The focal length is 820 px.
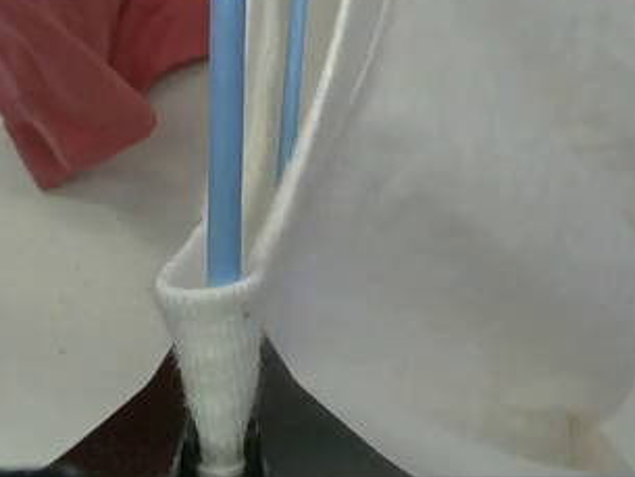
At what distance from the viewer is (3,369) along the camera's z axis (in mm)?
538

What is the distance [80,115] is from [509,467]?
0.997ft

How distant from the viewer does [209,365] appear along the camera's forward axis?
3.79 inches

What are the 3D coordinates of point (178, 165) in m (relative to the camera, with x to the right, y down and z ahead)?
(-0.100, -0.052, 0.579)

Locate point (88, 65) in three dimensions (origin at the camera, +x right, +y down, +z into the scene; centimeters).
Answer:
(-12.3, -9.3, 42.9)

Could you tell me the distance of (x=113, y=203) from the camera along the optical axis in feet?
1.870

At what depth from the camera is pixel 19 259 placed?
1.843 ft

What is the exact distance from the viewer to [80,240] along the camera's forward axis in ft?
1.851

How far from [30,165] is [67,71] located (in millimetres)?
142

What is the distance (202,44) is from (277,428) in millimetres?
531

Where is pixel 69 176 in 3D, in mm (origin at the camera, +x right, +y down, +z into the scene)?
(-179, -45, 576)

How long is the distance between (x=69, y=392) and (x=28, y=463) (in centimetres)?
5.2

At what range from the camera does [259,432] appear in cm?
9.5

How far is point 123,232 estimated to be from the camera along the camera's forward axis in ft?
1.851

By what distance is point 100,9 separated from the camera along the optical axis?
550 millimetres

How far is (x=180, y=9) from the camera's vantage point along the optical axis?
59.8cm
